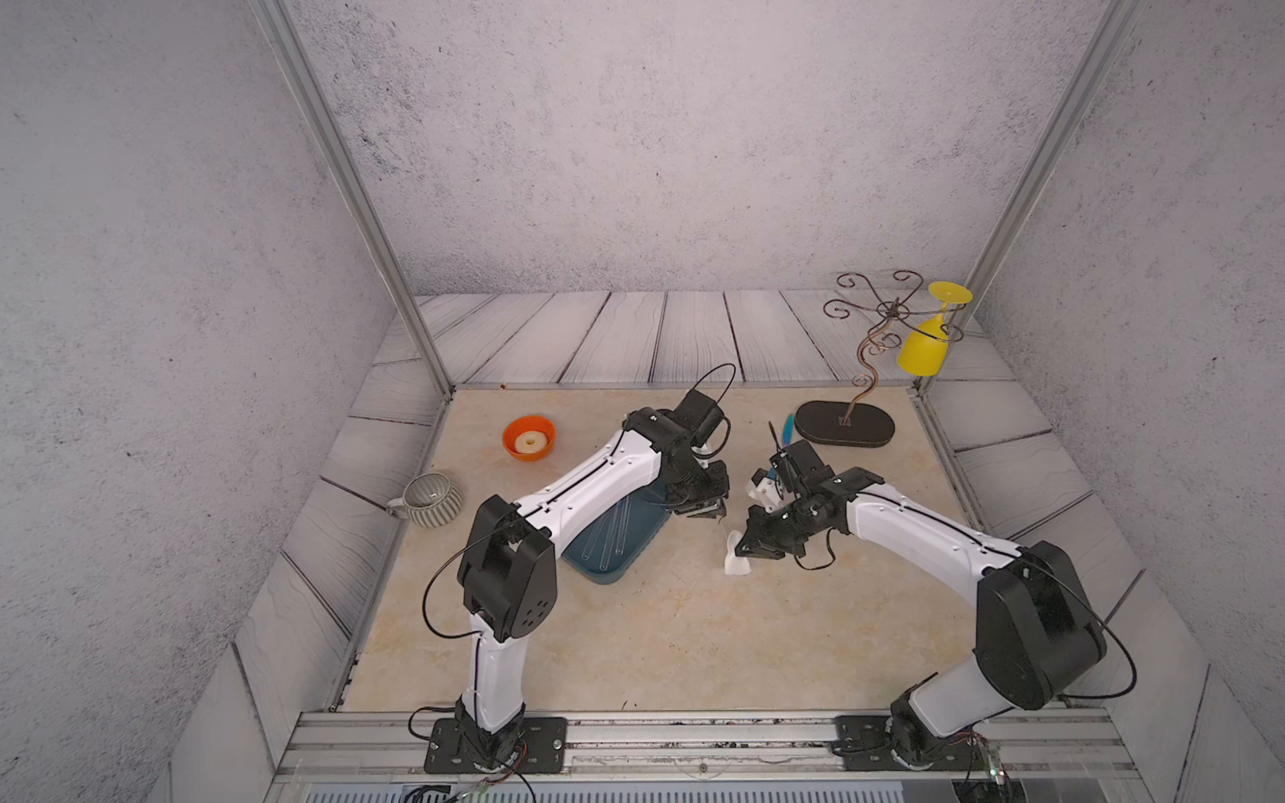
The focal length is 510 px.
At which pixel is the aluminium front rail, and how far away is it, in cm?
(703, 747), 75.6 cm
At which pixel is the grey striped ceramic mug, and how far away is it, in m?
(419, 502), 1.008 m
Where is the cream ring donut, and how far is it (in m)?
(527, 441), 1.077 m
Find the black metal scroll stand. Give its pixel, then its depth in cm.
(857, 424), 112.9 cm
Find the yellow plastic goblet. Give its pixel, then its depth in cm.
(923, 351), 98.8 cm
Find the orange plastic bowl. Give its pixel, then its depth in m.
(528, 437), 1.086 m
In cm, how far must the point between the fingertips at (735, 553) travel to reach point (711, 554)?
11.3
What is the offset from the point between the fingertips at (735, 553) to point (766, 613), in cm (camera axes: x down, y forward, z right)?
11.4, 3.4, 5.9
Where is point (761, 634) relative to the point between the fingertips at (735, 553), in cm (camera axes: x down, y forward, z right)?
14.1, 1.0, 4.6
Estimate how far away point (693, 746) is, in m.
0.758
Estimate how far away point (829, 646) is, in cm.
84.2
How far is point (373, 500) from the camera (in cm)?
96.1
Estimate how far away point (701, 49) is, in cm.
76.3
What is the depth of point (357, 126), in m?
0.833
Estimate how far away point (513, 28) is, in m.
0.739
